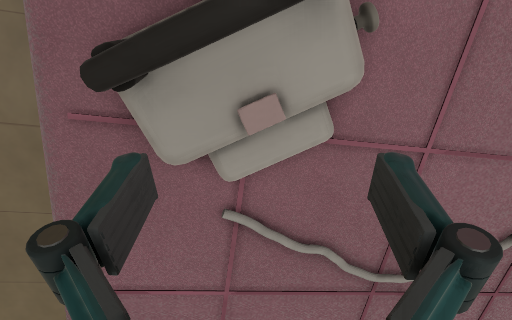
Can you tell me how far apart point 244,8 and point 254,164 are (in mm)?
173

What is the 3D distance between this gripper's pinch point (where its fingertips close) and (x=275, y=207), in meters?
0.265

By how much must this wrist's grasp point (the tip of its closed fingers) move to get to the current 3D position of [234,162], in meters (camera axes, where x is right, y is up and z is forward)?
(-0.024, 0.004, 0.169)

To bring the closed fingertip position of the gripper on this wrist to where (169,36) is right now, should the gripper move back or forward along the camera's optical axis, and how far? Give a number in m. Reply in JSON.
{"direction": "forward", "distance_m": 0.020}

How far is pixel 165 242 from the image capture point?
1.296 feet

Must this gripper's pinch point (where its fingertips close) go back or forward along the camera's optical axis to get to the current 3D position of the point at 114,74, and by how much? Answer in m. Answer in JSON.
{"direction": "forward", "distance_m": 0.036}

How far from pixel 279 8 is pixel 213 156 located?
0.169m

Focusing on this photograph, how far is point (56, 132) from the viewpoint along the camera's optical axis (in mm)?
323

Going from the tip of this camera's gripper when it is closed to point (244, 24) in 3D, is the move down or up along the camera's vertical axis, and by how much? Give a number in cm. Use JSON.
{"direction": "up", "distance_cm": 7.8}

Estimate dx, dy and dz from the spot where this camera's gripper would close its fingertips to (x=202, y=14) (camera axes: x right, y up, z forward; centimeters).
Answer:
(-2.9, 8.0, 1.9)

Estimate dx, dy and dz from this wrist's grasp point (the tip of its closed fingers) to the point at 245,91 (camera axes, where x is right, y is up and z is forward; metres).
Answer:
(-0.011, 0.064, 0.120)

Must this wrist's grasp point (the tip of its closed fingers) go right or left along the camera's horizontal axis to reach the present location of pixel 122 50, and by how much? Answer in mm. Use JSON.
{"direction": "left", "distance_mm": 74}

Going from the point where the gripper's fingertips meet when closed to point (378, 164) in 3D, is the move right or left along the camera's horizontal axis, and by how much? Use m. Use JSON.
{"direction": "right", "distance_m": 0.048}

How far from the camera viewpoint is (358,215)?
0.417 m

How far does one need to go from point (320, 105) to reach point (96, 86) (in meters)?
0.192

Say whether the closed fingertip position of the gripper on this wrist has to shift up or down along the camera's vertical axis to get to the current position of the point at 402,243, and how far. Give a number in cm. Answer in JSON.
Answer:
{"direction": "down", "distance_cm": 2.2}

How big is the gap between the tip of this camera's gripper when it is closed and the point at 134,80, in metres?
0.116

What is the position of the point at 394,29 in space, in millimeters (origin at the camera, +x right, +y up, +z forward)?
(146, 138, 323)

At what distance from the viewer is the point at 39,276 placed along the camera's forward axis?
131.8cm

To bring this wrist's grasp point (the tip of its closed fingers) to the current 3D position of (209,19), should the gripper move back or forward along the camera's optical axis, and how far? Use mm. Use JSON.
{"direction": "forward", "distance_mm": 19}
